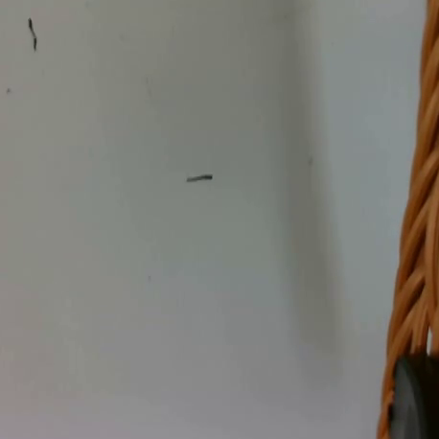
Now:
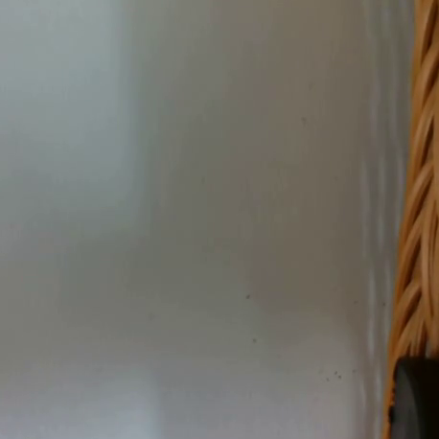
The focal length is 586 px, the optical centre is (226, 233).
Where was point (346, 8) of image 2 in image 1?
out of view
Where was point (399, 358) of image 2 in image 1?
on the gripper
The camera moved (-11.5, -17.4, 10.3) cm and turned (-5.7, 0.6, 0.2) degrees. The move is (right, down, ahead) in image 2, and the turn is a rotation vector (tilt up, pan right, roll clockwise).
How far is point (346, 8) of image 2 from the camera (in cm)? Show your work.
Match in image 1: out of view, so can't triangulate
Depth ≈ 12.5 cm
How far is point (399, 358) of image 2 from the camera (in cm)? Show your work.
Match in image 1: it moves with the camera, so can't triangulate
Depth ≈ 12.9 cm
